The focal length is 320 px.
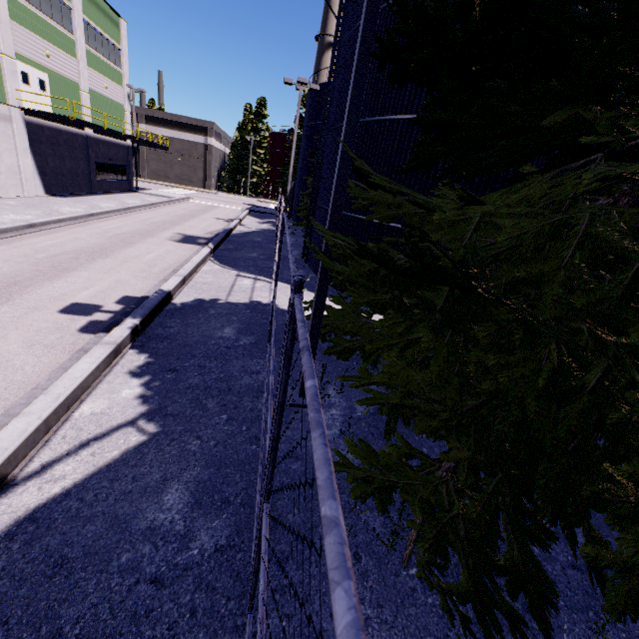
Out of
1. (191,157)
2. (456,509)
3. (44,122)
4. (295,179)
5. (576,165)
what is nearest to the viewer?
(456,509)

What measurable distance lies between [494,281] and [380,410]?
2638 mm

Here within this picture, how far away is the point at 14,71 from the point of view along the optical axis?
18.7 m

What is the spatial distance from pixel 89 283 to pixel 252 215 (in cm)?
2881

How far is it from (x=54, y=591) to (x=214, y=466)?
1770 mm

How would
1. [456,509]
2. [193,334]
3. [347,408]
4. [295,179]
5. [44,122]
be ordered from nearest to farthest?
[456,509] < [347,408] < [193,334] < [44,122] < [295,179]

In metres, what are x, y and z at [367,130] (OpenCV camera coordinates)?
(1.65, -6.45, 10.90)

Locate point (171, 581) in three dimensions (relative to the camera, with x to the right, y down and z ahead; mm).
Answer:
(-1402, 2479, 3021)

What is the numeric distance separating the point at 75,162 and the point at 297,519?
107 feet

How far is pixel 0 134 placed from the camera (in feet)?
60.5

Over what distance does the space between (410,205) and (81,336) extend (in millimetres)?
7157

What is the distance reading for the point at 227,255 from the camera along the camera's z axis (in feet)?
54.9

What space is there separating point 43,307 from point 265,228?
2065cm

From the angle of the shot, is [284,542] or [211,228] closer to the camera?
[284,542]

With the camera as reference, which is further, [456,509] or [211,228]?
[211,228]

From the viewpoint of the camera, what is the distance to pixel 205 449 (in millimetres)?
4531

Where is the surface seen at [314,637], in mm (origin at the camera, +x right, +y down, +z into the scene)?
(-48, 2807, 2820)

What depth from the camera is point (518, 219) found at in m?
3.50

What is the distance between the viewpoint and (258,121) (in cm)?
5797

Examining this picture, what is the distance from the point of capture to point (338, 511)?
58 cm

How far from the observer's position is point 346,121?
4.20 meters

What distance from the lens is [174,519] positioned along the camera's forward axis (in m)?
3.55

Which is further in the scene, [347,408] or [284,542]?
[347,408]
